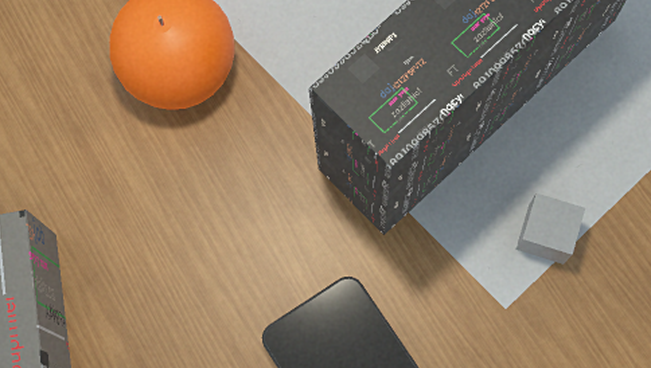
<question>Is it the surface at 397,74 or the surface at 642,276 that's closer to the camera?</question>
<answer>The surface at 397,74</answer>
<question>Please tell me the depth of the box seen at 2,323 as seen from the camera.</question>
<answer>Around 63 cm</answer>
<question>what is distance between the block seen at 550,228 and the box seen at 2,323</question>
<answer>Around 33 cm</answer>
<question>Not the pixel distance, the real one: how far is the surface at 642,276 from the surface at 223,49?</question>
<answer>Around 30 cm</answer>
